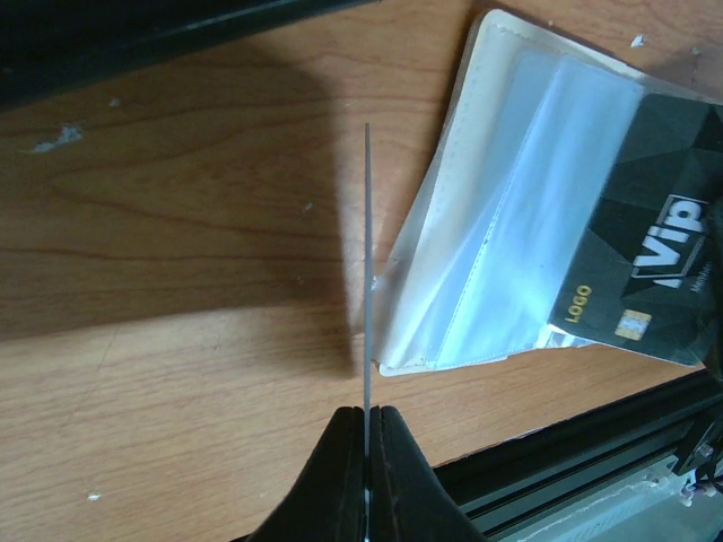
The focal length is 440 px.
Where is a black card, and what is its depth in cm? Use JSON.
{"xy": [636, 293], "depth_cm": 15.4}
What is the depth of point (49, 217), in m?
0.083
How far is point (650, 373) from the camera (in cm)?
25.9
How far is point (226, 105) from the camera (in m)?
0.088
